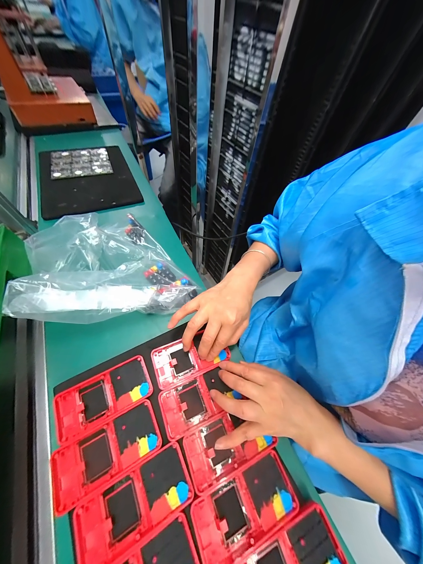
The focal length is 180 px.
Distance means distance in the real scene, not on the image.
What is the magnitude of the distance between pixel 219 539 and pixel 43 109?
1257 millimetres

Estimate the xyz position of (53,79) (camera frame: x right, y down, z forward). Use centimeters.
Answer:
(-71.9, -92.2, 81.9)

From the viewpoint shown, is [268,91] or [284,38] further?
[268,91]

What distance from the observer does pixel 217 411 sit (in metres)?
0.265

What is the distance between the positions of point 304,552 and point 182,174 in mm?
1042

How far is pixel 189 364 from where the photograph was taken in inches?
11.80

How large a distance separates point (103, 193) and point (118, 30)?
3.428 ft

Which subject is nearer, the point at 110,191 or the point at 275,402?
the point at 275,402

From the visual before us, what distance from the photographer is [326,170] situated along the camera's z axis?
0.915ft

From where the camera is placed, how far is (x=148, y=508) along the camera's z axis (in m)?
0.211

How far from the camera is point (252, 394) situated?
0.240 metres

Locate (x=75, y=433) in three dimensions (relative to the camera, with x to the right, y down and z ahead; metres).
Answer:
(-0.180, 0.200, 0.238)

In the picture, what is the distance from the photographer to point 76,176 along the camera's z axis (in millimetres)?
555

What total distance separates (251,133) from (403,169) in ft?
1.178

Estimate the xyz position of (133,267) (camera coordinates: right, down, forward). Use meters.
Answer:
(-0.162, -0.030, 0.371)

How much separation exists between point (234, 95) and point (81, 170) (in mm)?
493

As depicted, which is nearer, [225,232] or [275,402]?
[275,402]

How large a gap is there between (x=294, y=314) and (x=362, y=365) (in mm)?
132

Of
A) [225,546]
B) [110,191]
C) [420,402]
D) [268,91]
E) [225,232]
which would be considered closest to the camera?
[420,402]

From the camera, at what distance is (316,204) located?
0.269 metres

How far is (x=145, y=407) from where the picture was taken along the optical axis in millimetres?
260

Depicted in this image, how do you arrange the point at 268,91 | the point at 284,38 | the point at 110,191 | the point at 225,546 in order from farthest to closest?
the point at 110,191 → the point at 268,91 → the point at 284,38 → the point at 225,546

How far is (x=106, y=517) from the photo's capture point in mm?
201
